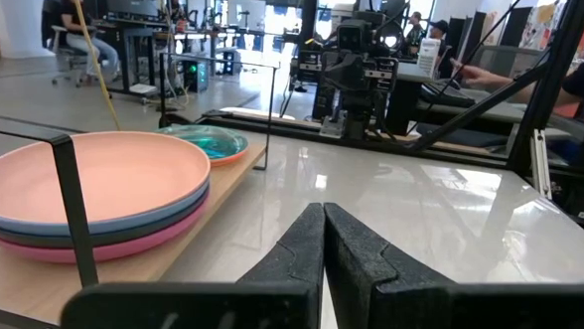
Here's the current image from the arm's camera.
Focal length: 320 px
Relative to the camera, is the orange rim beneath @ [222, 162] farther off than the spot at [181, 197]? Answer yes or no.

yes

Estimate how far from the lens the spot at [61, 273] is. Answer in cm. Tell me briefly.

24.9 centimeters from the camera.

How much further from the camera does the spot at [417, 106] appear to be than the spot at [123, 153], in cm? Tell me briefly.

Something like 66.6 centimeters.

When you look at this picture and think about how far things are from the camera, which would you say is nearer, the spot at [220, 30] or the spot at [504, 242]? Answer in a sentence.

The spot at [504, 242] is closer to the camera.

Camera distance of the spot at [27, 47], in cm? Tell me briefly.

Around 500.4 centimeters.

